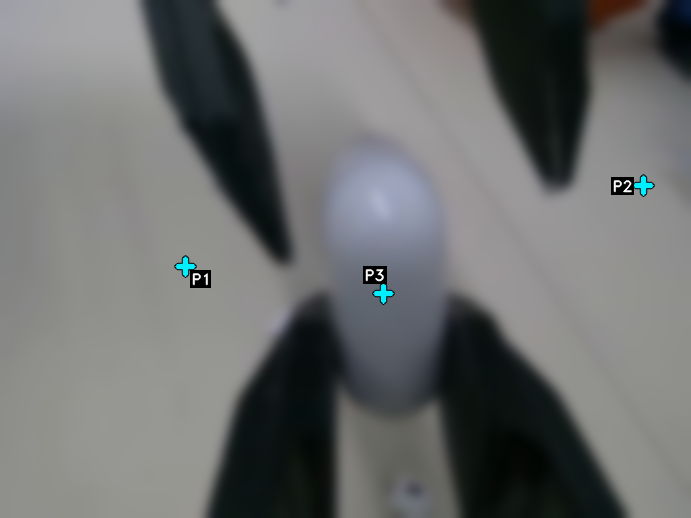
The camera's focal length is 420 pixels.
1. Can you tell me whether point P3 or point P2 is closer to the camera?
point P3
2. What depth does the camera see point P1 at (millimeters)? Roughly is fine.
about 227 millimetres
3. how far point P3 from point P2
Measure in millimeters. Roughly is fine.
about 344 millimetres
